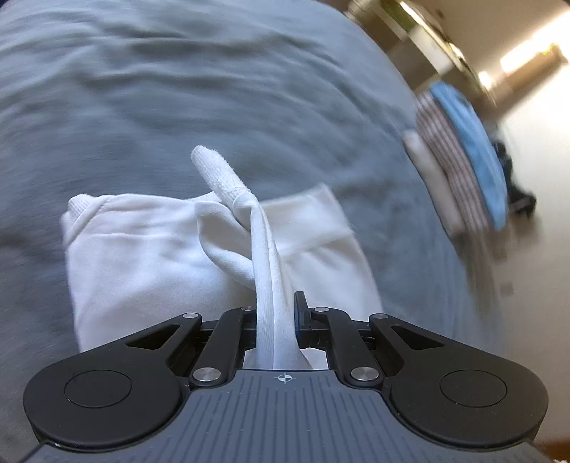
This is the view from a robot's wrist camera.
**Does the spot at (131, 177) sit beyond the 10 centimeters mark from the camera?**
Yes

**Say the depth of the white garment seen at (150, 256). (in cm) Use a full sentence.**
The range from the camera to the white garment seen at (150, 256) is 16.6 centimeters.

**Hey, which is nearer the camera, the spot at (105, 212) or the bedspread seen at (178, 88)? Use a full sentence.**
Comparing the spot at (105, 212) and the bedspread seen at (178, 88), the smaller distance from the camera belongs to the spot at (105, 212).

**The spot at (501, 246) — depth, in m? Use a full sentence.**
Measured from the camera, the spot at (501, 246) is 1.252 meters away.

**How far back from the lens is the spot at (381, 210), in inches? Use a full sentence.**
The spot at (381, 210) appears at a camera distance of 14.2 inches.

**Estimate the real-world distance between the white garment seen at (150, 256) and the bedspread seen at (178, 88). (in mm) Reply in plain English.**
Straight-line distance, the white garment seen at (150, 256) to the bedspread seen at (178, 88): 210 millimeters.

